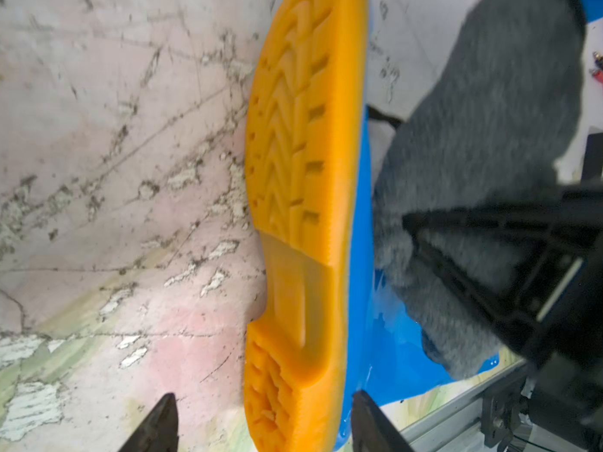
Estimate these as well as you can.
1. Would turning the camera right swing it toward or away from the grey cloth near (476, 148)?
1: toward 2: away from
1
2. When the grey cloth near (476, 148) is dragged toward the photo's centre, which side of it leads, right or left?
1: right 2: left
2
